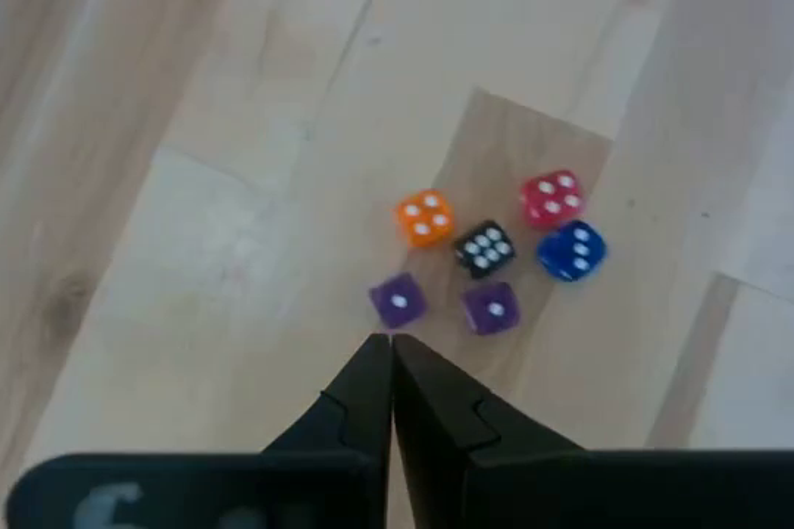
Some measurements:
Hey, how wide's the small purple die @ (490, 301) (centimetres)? 1.4 cm
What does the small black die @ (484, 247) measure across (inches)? 0.6 in
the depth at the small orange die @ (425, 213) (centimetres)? 13.6 cm
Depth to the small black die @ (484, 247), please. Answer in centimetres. 13.5 cm
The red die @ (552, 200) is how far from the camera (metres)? 0.135 m
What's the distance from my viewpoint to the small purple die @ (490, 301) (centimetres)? 13.4 cm
